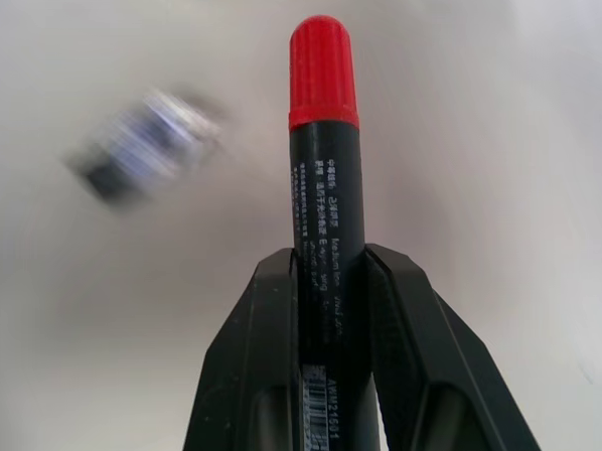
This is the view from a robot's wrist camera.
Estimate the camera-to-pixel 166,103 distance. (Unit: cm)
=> About 14.2 cm.
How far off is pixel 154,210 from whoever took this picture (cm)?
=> About 13.4 cm.
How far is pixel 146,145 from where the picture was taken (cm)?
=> About 13.9 cm.
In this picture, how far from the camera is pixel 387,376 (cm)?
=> About 7.1 cm.
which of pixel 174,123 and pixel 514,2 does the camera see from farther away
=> Pixel 514,2.
